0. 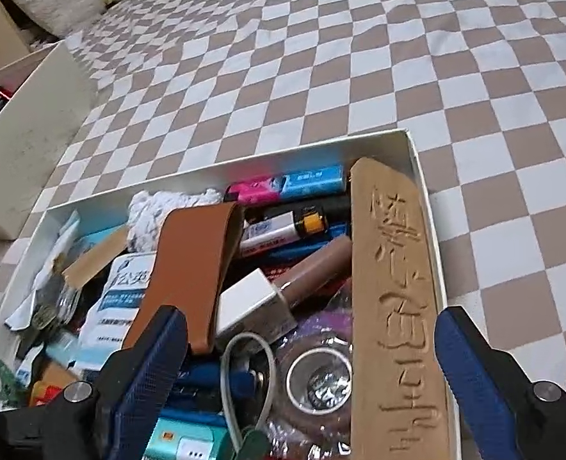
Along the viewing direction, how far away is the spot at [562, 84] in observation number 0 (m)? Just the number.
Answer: 0.243
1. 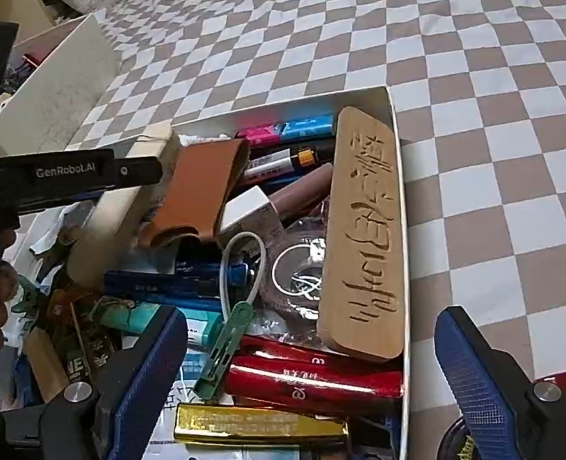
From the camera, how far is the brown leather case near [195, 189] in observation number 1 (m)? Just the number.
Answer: 0.238
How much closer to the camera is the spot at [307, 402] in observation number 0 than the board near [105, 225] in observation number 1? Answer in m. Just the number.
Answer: 0.094
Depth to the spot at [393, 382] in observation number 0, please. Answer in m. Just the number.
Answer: 0.139
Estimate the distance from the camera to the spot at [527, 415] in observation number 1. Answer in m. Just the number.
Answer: 0.065
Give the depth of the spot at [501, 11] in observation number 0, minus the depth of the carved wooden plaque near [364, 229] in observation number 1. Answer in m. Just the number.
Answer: 0.125
